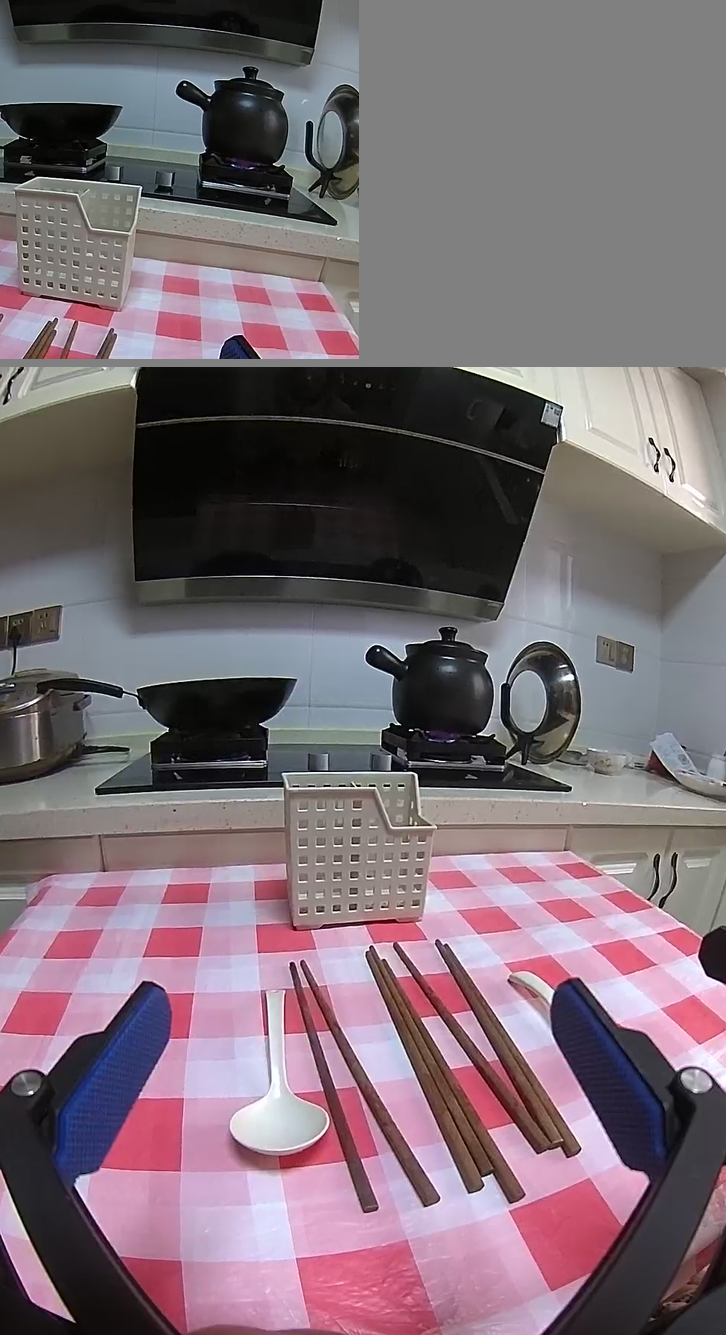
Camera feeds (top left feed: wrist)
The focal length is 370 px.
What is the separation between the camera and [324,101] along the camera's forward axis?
1.155 metres

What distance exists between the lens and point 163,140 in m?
1.183

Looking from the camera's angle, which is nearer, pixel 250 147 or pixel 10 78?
pixel 250 147

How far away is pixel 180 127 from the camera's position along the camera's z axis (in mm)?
1176

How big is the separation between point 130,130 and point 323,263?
0.754 m

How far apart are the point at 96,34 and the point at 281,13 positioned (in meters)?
0.546

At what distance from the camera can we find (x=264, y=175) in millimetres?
819

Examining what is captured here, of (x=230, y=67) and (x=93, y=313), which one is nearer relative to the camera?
(x=93, y=313)

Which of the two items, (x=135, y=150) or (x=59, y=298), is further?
(x=135, y=150)

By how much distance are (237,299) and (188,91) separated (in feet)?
1.606

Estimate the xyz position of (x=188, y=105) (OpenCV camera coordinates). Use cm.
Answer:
(3.7, -23.3, 116.4)

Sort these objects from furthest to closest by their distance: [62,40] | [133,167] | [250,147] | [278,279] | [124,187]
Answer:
1. [62,40]
2. [133,167]
3. [250,147]
4. [278,279]
5. [124,187]

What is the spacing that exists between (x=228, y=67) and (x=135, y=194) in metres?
0.785

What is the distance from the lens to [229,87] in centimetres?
83.3

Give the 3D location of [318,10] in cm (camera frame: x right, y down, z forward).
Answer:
(42.6, -48.5, 93.5)

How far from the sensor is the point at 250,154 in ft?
2.711

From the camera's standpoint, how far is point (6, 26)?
1112 millimetres

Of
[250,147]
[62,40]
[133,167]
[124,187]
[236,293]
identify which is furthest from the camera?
[62,40]

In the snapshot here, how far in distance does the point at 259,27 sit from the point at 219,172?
48.6 centimetres

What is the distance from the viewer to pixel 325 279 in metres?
0.636

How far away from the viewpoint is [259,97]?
2.658 feet

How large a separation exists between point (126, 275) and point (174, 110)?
0.801 metres

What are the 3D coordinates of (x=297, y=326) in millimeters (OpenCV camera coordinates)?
(174, 190, 469)
